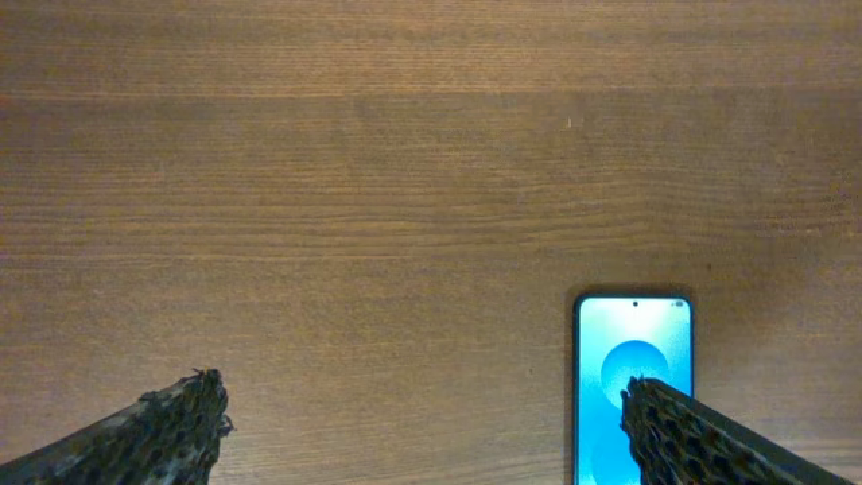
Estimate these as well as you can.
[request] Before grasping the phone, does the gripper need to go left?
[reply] Nope.
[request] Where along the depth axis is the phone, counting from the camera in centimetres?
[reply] 27.7
